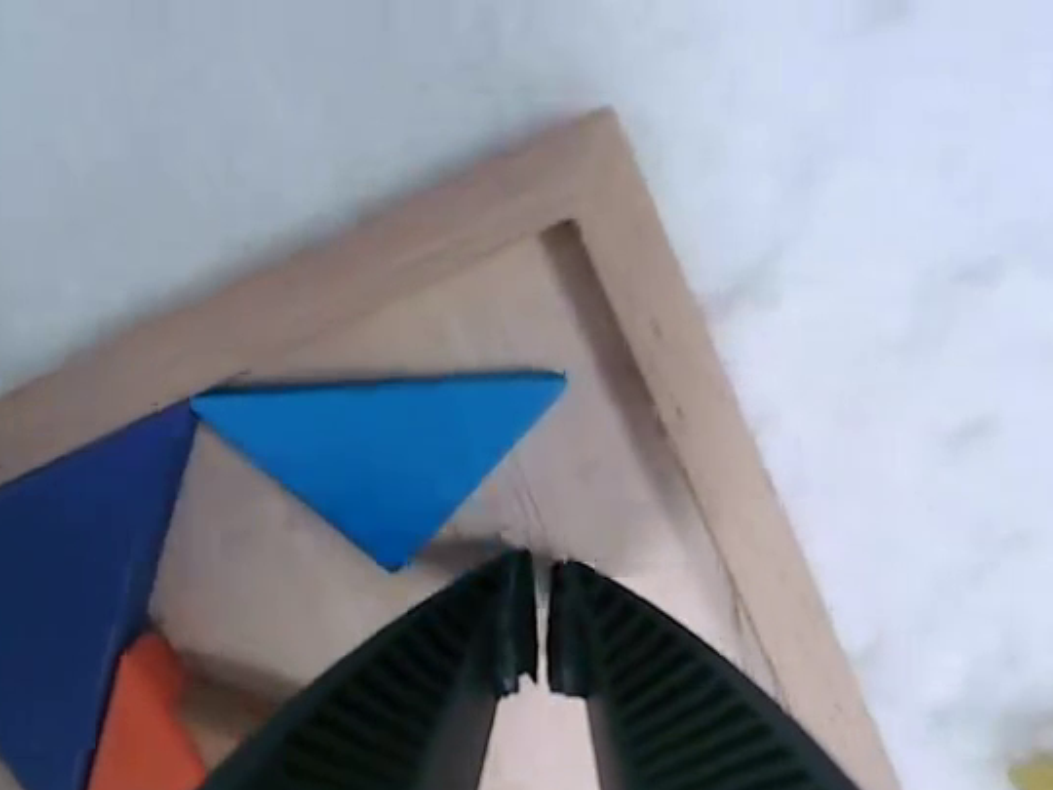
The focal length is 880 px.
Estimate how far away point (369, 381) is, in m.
0.126
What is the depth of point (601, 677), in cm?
10.4
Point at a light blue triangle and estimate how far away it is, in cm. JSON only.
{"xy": [381, 449], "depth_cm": 12.6}
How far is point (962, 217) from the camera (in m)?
0.128
